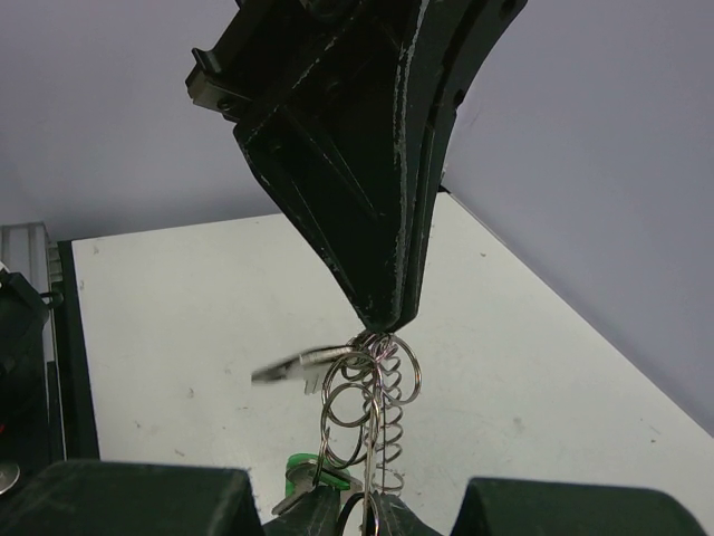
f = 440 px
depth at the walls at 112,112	532 mm
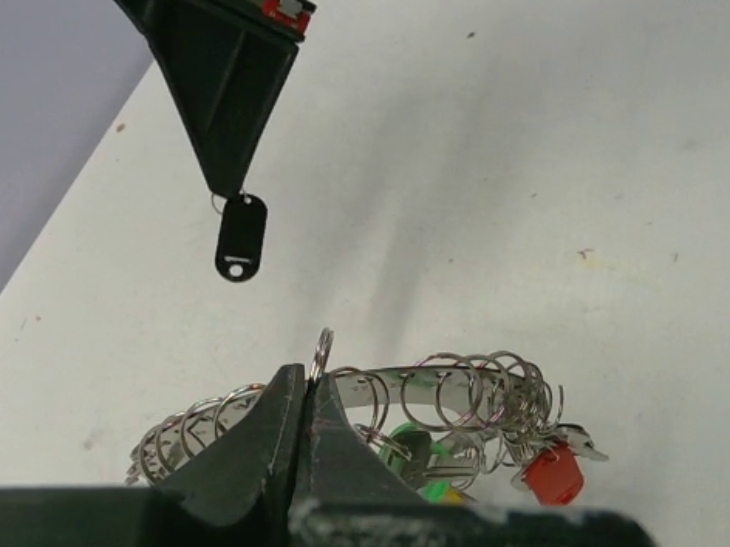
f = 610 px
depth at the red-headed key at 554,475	243 mm
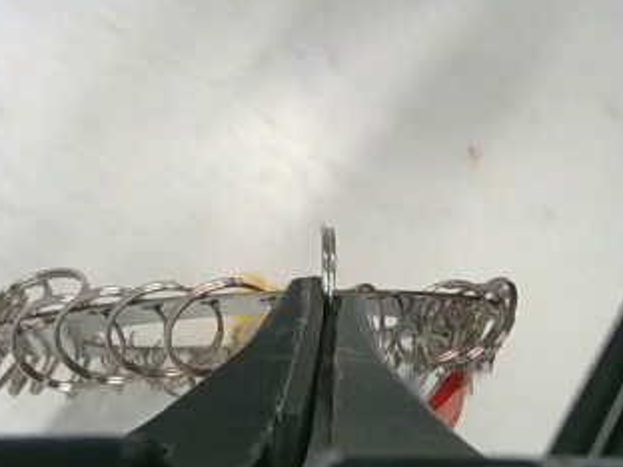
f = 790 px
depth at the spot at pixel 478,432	345 mm
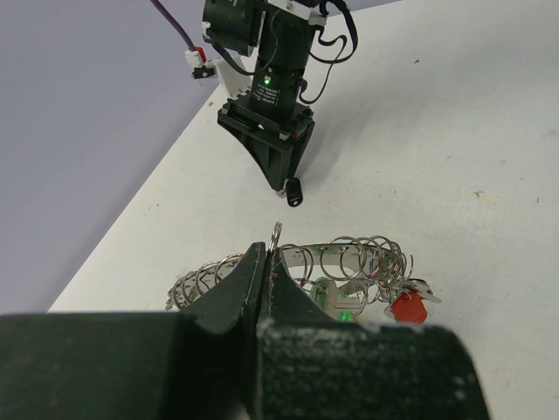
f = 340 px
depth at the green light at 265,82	374 mm
